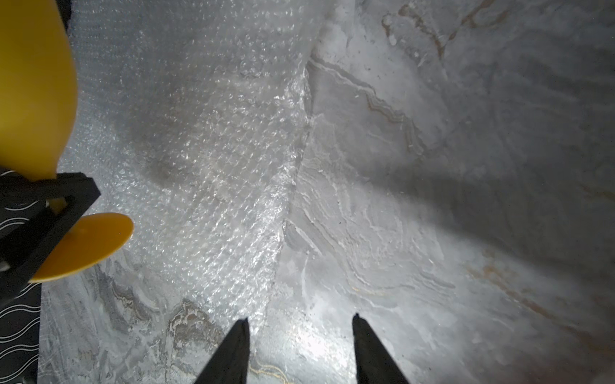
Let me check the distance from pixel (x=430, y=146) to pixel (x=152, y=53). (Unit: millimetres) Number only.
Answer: 263
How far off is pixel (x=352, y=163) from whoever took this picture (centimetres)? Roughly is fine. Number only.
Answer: 15
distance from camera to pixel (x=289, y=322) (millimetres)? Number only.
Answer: 170
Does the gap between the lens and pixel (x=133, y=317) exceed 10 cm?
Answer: yes
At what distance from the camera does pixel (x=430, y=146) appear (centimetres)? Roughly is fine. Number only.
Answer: 13
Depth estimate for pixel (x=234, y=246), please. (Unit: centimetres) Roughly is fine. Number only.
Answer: 19
